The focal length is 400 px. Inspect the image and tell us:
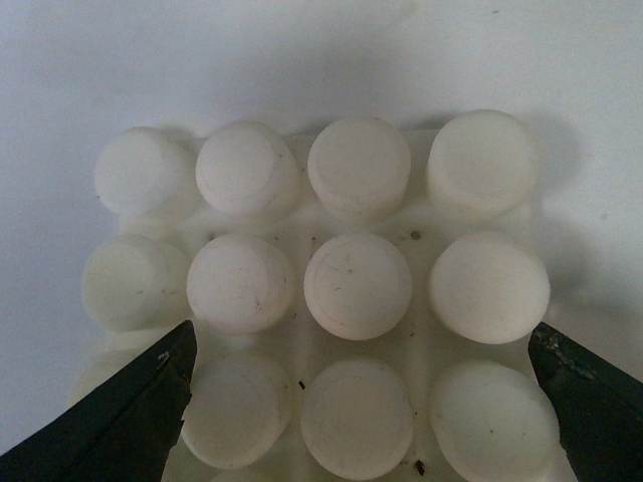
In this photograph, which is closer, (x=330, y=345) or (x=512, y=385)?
(x=512, y=385)

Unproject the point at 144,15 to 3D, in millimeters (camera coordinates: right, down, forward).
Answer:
(-65, -85, 145)

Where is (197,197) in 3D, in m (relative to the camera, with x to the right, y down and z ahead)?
(-0.035, -0.014, 0.113)

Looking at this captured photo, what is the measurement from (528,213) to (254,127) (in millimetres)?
74

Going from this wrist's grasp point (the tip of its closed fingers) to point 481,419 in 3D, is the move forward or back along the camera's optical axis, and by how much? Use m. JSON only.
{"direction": "back", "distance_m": 0.018}

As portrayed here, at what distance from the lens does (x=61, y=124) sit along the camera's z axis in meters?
0.142

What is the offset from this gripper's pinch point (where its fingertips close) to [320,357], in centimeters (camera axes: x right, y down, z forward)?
(-0.8, 0.7, 0.4)

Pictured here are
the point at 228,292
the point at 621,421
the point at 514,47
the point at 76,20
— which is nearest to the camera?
the point at 621,421

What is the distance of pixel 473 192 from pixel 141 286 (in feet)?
0.274

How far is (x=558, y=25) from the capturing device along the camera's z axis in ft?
0.400

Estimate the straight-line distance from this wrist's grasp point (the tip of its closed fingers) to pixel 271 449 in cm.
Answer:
3.6

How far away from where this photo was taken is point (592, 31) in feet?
0.393

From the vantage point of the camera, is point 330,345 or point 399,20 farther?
point 399,20

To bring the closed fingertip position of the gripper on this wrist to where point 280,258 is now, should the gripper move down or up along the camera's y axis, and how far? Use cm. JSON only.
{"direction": "up", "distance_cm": 1.9}

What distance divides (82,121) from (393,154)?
114 millimetres

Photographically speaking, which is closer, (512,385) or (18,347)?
(512,385)

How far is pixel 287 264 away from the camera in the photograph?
102 millimetres

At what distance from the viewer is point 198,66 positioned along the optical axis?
138 mm

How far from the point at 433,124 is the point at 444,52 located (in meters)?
0.025

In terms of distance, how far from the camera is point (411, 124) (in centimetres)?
12.3

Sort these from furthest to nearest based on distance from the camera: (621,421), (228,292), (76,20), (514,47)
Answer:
(76,20) → (514,47) → (228,292) → (621,421)

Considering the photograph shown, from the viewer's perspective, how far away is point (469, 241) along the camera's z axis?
0.089 metres

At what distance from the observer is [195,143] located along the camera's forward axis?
118 mm

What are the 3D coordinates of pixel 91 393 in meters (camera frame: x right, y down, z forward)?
(-0.043, 0.027, 0.073)

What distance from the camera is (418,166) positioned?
108 millimetres

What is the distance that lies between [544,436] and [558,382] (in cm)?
1.5
